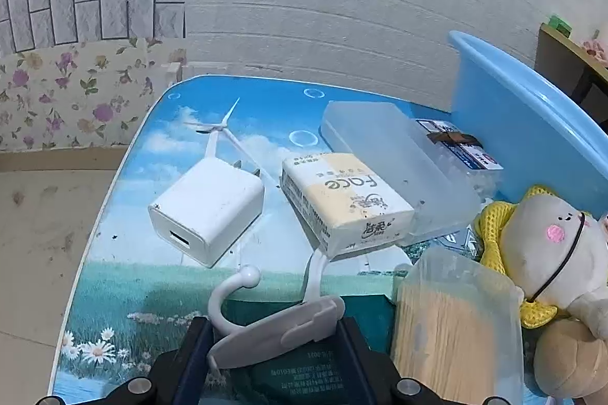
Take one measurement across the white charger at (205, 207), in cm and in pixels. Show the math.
Physical size ≈ 5.0 cm
Edges: (172, 244), (241, 169)
Apparent size = √((241 − 172)² + (244 − 169)²) = 102 px
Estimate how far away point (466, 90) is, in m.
0.208
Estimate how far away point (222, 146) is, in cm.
20.6
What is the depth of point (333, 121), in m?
0.198
